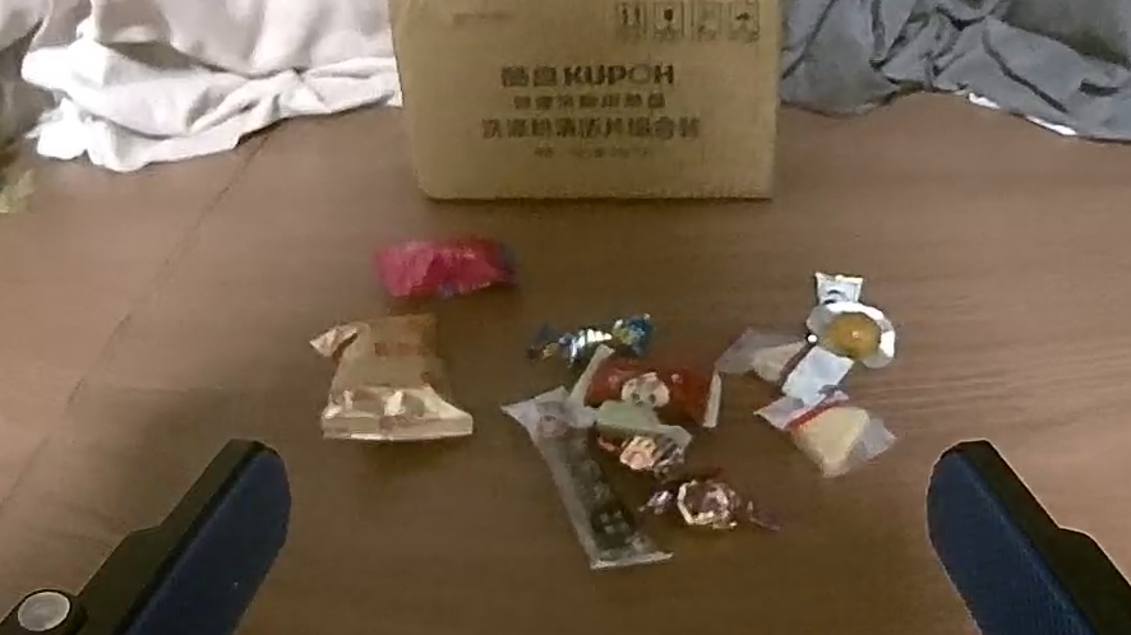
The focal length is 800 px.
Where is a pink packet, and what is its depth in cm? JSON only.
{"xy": [446, 265], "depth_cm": 42.5}
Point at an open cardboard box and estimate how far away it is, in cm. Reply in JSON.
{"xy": [592, 80], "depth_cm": 45.8}
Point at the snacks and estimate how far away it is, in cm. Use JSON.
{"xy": [650, 418], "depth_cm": 34.1}
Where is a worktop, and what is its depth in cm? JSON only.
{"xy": [1109, 482], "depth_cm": 28.9}
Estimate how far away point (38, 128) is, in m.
0.689
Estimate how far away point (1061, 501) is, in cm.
28.6
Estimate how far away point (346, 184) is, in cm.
55.2
